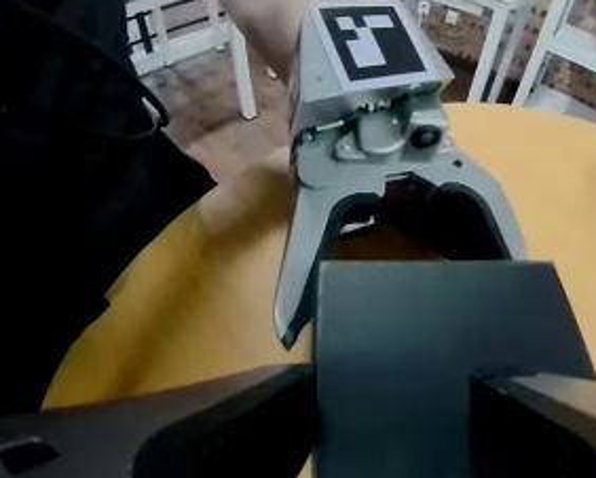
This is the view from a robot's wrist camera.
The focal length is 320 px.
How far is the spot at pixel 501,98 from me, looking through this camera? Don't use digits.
One hundred sixty-four centimetres.
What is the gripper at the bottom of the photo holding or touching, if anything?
It appears to be holding a dark grey, box-shaped object between its jaws.
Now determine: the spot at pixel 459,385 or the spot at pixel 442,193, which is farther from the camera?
The spot at pixel 442,193.
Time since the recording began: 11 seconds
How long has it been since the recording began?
It has been 11 seconds since the recording began.
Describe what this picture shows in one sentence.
A dark box-shaped object is between the gripper's jaws above a yellow table, with another grey gripper bearing a black-and-white square marker just beyond it and white furniture in the background.
